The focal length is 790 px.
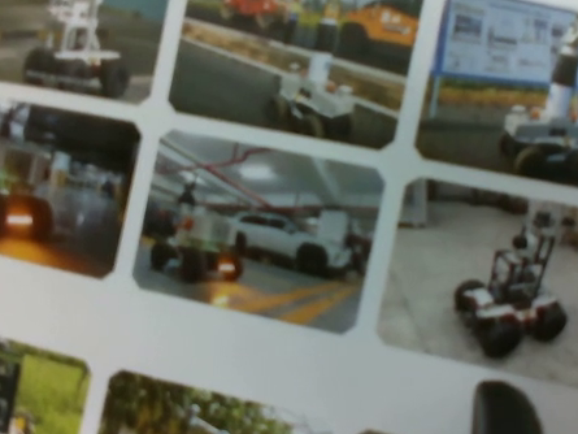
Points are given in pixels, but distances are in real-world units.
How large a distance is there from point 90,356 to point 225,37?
61mm

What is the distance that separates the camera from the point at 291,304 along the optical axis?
0.13 m

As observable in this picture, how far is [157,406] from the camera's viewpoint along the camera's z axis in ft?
0.45

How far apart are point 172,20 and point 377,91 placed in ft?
0.13

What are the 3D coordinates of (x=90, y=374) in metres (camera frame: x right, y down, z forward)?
(-0.035, 0.028, 0.141)

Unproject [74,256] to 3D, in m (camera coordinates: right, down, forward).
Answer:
(-0.038, 0.007, 0.143)

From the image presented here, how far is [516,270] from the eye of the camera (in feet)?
0.41

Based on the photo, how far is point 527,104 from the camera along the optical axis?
12.7cm

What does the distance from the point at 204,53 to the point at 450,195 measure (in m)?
0.05

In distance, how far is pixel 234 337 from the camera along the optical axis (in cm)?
13.4

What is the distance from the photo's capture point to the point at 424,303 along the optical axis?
128 millimetres

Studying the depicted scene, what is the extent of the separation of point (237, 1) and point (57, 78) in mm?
37

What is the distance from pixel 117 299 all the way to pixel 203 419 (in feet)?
0.08

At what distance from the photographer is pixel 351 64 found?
0.13 m

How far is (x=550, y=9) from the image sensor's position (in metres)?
0.13

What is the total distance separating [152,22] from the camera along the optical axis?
14.2 centimetres

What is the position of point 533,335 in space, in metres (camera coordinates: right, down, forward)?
(0.039, 0.019, 0.125)

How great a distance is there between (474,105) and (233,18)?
0.04 metres
